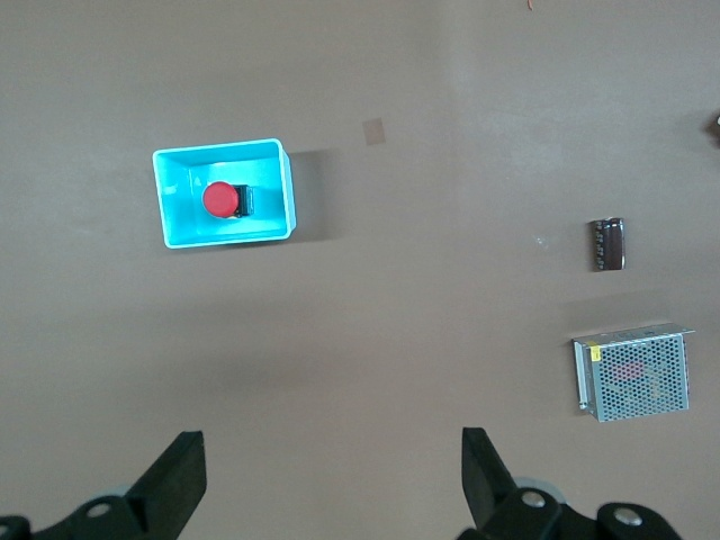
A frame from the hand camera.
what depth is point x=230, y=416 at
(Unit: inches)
Its depth is about 23.2 in.
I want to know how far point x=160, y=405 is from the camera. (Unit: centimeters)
Looks like 59.1 cm.
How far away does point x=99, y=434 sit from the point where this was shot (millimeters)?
601 mm.
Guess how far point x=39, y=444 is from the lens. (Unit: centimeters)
That's 60.7 cm.
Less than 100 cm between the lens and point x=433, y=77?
yes
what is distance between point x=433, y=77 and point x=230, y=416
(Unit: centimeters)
Roughly 51.0 cm in a straight line.
